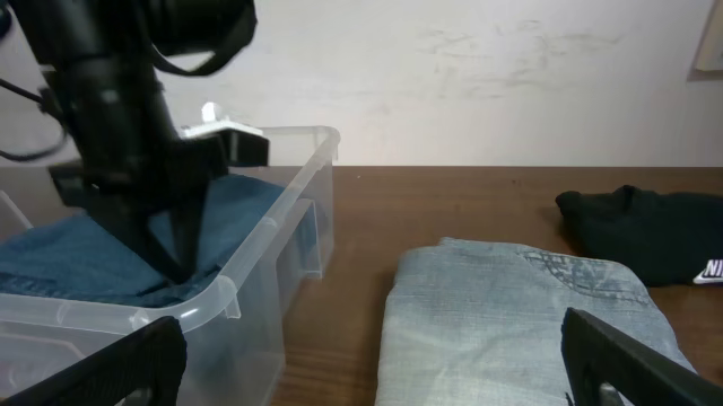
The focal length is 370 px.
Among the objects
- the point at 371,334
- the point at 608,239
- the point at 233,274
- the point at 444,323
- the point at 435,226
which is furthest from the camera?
the point at 435,226

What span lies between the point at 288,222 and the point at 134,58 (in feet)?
0.47

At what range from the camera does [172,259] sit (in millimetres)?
251

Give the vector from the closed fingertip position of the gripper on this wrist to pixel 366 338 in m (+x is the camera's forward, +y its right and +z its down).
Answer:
(0.219, 0.007, 0.083)

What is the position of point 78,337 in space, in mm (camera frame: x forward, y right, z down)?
(198, -153, 75)

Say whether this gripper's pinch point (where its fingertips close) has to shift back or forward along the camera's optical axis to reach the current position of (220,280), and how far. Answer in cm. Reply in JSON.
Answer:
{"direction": "forward", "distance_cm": 9.5}

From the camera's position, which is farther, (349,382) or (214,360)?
(349,382)

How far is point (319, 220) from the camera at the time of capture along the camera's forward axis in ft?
1.21

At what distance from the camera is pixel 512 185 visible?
0.54 meters

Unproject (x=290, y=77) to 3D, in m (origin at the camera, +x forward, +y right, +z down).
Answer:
(0.592, -0.109, -0.201)

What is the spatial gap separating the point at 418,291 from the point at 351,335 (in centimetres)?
7.8

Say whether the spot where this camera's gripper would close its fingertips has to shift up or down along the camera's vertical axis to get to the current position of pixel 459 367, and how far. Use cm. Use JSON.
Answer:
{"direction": "down", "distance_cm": 7.2}

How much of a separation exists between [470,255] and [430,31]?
1.214 feet

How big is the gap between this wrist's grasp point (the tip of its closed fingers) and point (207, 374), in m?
0.16

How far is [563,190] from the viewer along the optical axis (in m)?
0.52

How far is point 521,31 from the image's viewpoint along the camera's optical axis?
1.660 ft

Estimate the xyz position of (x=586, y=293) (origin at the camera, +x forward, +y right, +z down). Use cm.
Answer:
(26.7, 16.8, 6.8)

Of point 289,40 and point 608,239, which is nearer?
point 608,239

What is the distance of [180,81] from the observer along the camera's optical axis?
62.7 centimetres

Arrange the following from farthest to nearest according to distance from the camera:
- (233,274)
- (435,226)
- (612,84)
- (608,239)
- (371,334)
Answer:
(612,84), (435,226), (608,239), (371,334), (233,274)

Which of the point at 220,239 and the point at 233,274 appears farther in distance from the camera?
the point at 220,239

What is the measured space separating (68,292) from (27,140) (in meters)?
0.66

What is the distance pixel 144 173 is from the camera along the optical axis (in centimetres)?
21.0

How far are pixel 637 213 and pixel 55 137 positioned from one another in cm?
98.0

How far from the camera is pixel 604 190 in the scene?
1.673ft

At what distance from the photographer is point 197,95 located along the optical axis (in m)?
0.63

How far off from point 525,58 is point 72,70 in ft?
1.73
